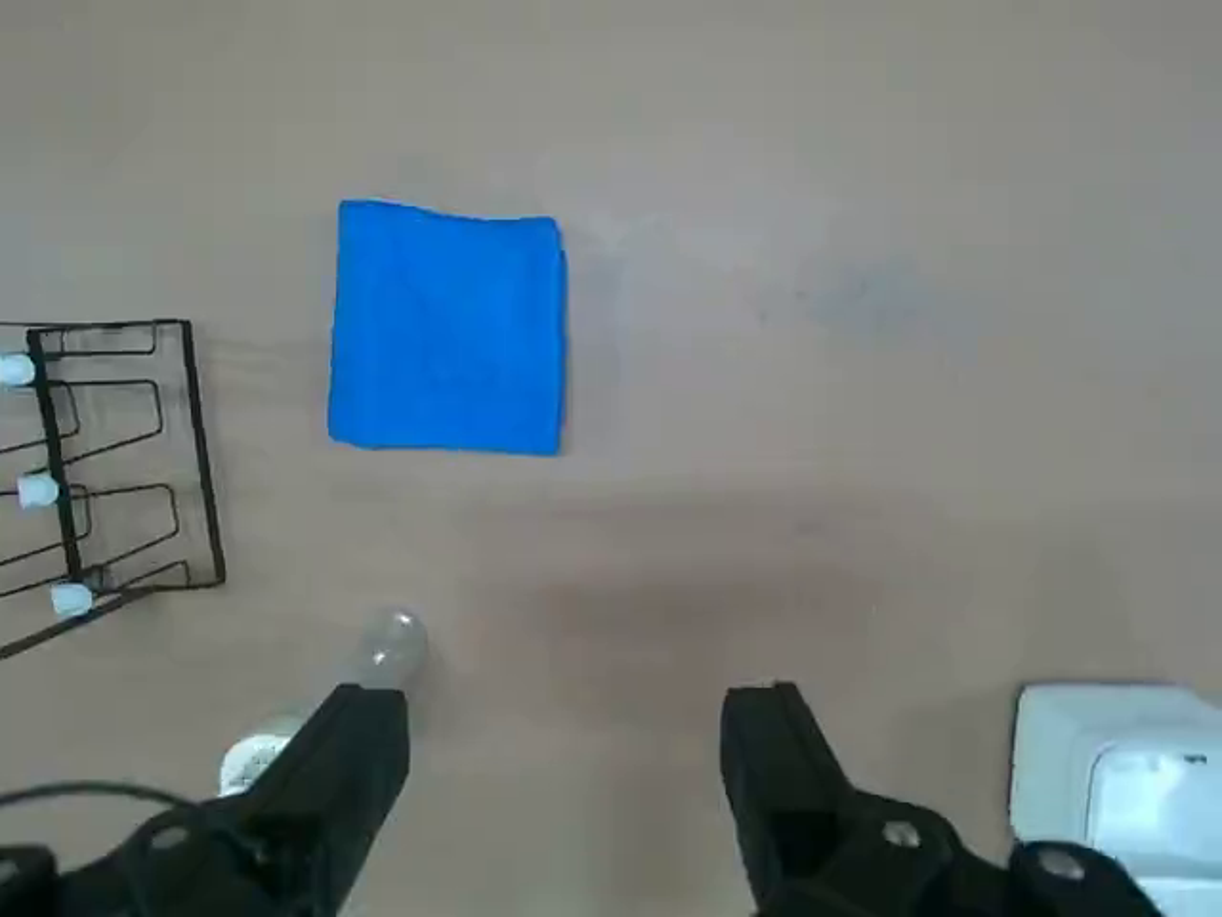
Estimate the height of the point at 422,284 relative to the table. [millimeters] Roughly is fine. 15
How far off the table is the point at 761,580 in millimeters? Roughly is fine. 0
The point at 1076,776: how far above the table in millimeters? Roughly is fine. 96
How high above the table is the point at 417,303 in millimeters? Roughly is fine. 15
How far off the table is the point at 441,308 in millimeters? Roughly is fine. 15
